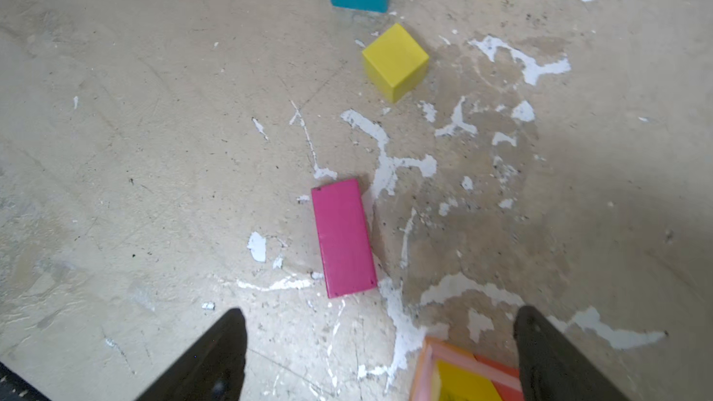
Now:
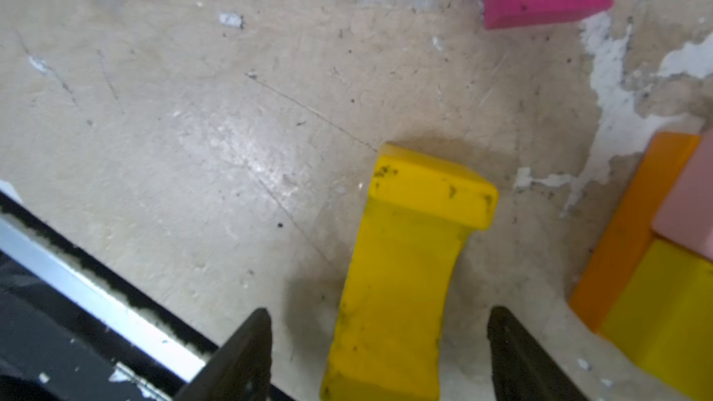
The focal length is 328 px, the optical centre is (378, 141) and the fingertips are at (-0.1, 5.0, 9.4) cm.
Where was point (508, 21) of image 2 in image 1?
[337, 294]
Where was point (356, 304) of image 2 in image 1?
out of view
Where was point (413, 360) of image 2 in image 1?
out of view
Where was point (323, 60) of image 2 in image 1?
[254, 320]
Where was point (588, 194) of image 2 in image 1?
[397, 376]
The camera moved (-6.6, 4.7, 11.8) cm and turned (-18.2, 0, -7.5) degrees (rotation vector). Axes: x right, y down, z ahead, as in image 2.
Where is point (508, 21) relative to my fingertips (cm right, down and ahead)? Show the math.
Match in image 1: (337, 294)
Lens distortion: small
Without the rotation = (337, 294) rotated by (18.2, 0, 7.5) degrees = (329, 175)
Shift in x = 329 − 508 = -179 px
Pixels from centre = 329 − 378 = -49 px
Depth = (focal length × move right − pixels from centre × move ahead) / shift = (328 × (-6.6) − (-49) × 11.8) / (-179) = (-2164.8 − (-578.2)) / (-179) = -1586.6 / (-179) = 8.9 cm
Right of the camera ≈ 3.5 cm
Down from the camera ≈ -3.0 cm
From the fingertips = (right, down, depth) − fingertips = (3.5, -3.0, 8.9) − (-0.1, 5.0, 9.4) = (3.6, -8.0, -0.5) cm
Would the fingertips close on that exact spot? no
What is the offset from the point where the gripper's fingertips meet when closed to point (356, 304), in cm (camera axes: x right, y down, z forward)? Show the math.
Match in image 1: out of view, so can't triangulate
Depth ≈ 8.5 cm
Right of the camera ≈ -0.6 cm
Down from the camera ≈ 3.9 cm
From the fingertips = (right, down, depth) − fingertips = (-0.6, 3.9, 8.5) − (-0.1, 5.0, 9.4) = (-0.5, -1.1, -0.9) cm
Would the fingertips close on that exact spot? maybe
